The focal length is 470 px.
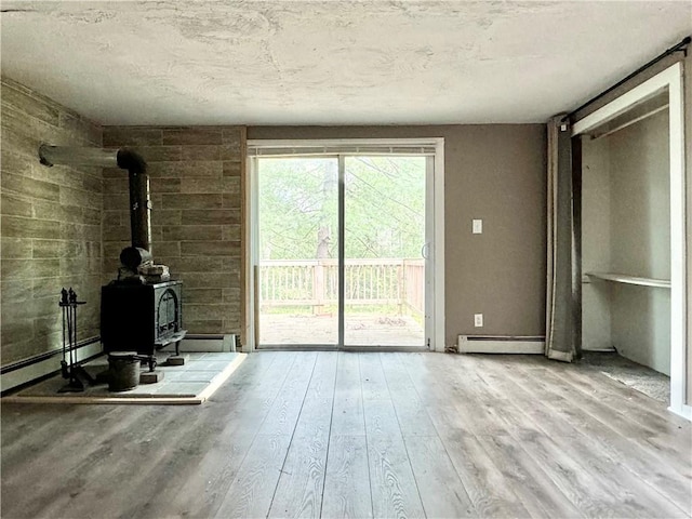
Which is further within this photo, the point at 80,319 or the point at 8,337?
the point at 80,319

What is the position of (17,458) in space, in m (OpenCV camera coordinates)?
(-1.49, 0.90, 2.12)

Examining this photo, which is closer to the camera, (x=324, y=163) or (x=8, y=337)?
(x=8, y=337)

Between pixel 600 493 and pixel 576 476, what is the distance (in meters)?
0.14

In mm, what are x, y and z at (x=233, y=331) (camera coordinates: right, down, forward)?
(-1060, 675, 4379)

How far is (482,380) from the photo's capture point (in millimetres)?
3420

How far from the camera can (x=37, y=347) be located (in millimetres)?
3422

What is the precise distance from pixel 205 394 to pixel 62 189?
2.11 m

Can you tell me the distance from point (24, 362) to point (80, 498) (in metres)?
1.98

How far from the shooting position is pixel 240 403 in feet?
9.48

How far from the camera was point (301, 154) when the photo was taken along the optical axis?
4410mm

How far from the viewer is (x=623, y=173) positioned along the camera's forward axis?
166 inches

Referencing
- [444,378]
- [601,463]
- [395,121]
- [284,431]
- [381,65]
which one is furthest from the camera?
[395,121]

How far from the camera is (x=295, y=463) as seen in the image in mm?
2049

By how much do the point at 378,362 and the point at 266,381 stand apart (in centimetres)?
103

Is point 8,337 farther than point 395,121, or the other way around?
point 395,121

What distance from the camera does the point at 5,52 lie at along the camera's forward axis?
271 centimetres

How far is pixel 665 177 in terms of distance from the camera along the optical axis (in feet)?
12.0

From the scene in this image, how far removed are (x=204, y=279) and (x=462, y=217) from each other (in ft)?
8.13

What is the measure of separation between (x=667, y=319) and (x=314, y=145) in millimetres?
3279

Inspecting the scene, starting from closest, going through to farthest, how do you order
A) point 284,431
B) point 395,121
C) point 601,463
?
point 601,463 → point 284,431 → point 395,121

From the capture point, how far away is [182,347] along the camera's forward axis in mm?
4355

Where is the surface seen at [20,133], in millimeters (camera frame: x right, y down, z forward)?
(-2282, -882, 3266)
